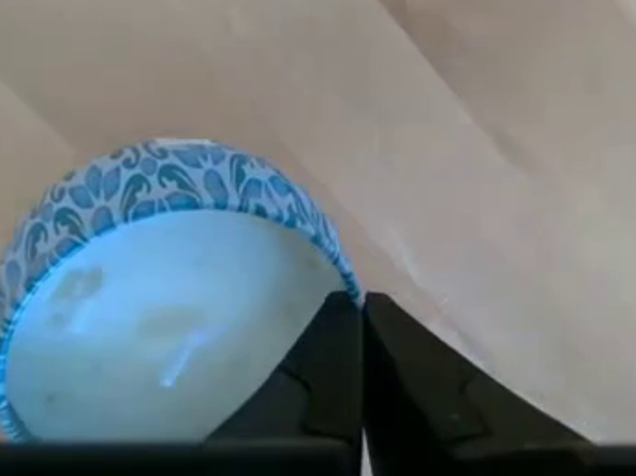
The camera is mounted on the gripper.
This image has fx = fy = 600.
Query: which one closer to camera, the surface at x=531, y=121 or the small holder located at x=164, y=295?
1) the surface at x=531, y=121
2) the small holder located at x=164, y=295
Result: 2)
Query: The surface at x=293, y=82 or the surface at x=236, y=338: which one is farther away from the camera?
1) the surface at x=236, y=338
2) the surface at x=293, y=82
Result: 2)
Query: Which is at less depth: the surface at x=165, y=225 or the surface at x=384, y=286?
1) the surface at x=384, y=286
2) the surface at x=165, y=225
Result: 2)
Query: How far do you reckon the small holder located at x=164, y=295 is from the surface at x=484, y=282?
1) 11.4 cm
2) 19.0 cm
3) 31.6 cm
4) 52.6 cm
Result: 1)
